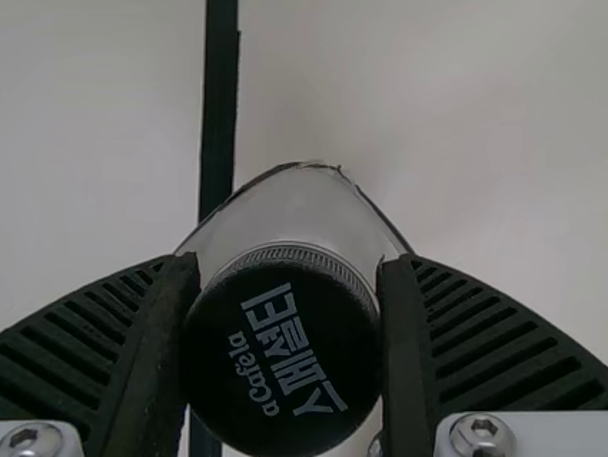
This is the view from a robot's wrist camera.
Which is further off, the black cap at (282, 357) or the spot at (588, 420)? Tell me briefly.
Probably the black cap at (282, 357).
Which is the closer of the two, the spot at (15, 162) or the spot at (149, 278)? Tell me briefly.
Should be the spot at (149, 278).
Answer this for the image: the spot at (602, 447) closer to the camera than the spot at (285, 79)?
yes
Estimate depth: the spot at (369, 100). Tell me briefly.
30.9cm from the camera.
